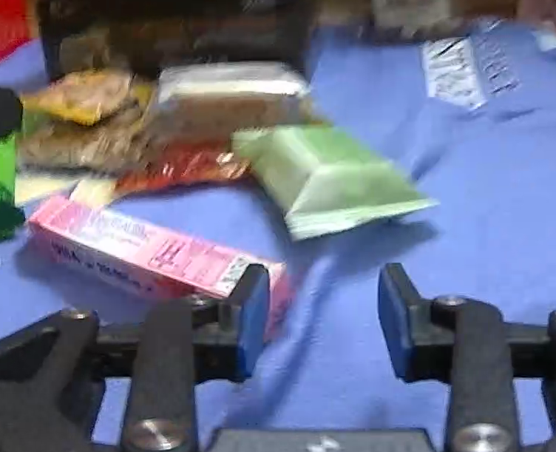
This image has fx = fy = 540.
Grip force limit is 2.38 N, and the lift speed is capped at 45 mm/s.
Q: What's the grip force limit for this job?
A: 2.38 N
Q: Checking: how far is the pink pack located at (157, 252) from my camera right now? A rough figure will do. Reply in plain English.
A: It's about 8 inches away.
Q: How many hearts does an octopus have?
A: Three
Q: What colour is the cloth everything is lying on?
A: The cloth is blue.
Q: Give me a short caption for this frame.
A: Gripper over assorted packets
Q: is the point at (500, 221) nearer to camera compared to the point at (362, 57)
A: yes
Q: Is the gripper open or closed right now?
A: The gripper is open.
